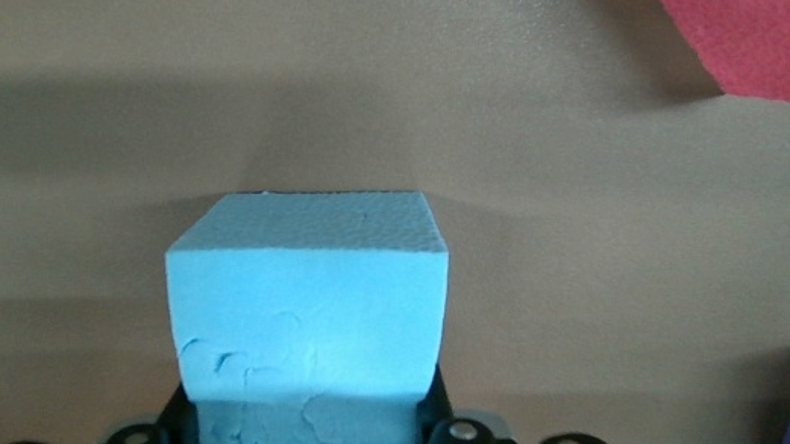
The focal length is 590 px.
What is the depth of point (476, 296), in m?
0.187
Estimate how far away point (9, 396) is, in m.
0.202
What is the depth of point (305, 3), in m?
0.171
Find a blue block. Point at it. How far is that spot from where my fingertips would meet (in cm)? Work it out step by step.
Where the fingertips would meet: at (315, 379), depth ≈ 16.4 cm
Blue block: at (308, 296), depth ≈ 12.1 cm
Ahead = object depth − fingertip depth = 12.1 − 16.4 = -4.3 cm
Right of the fingertips ≈ 0.2 cm
Down from the fingertips ≈ -3.3 cm
Total distance = √(ahead² + right² + down²) = √((-4.3)² + 0.2² + (-3.3)²) = 5.4 cm
